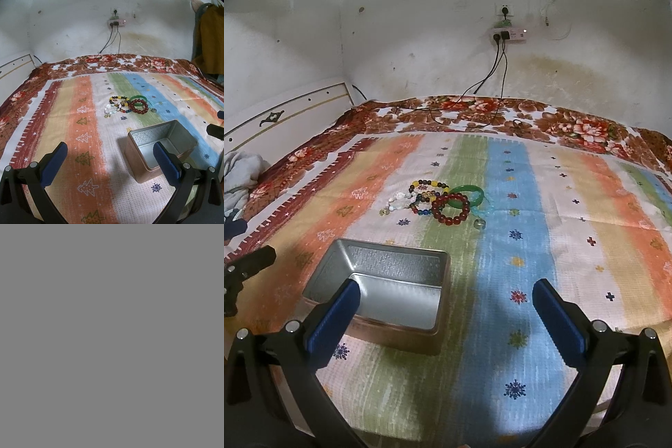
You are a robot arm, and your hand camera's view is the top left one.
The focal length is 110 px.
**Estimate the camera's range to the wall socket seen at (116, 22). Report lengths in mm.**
759

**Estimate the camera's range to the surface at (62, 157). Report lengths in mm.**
89

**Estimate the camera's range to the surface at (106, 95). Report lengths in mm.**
462

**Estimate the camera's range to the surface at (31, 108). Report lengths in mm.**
383

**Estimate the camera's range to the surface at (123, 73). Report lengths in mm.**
728

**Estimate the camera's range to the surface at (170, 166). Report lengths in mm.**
68

